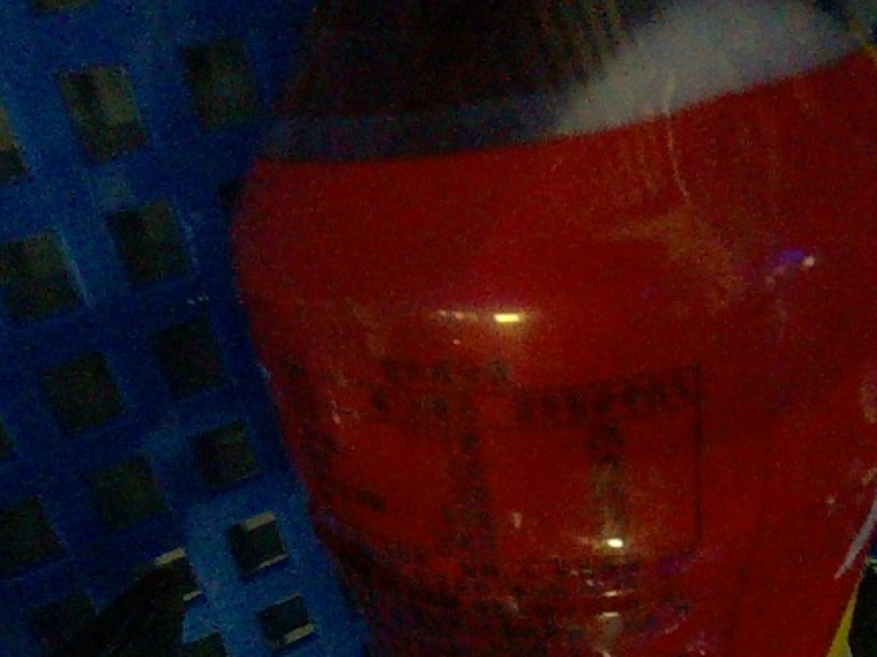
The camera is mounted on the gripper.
How far does the drink lie from the point of view of this shot, in m? approx. 0.061 meters
the move, not forward, that aims the claw at the drink, in m? 0.003 meters right; 0.039 meters up
